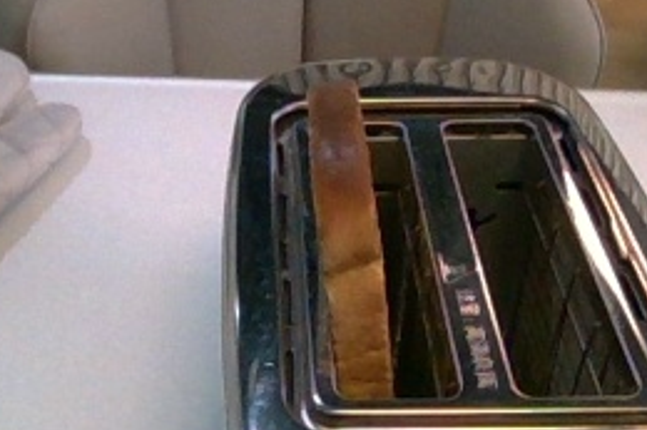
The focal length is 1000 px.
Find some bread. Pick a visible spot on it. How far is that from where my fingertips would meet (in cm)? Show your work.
Where the fingertips would meet: pixel (319, 335), depth ~ 10.0 cm
Bread: pixel (337, 145), depth ~ 31.9 cm
Forward = object depth - fingertip depth = 31.9 - 10.0 = 21.9 cm
Right of the fingertips ~ 2.3 cm
Down from the fingertips ~ -1.2 cm
Total distance = sqrt(forward**2 + right**2 + down**2) = sqrt(21.9**2 + 2.3**2 + (-1.2)**2) = 22.1 cm
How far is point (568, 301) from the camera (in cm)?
36.0
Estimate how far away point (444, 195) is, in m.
0.37
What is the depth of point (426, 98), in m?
0.42
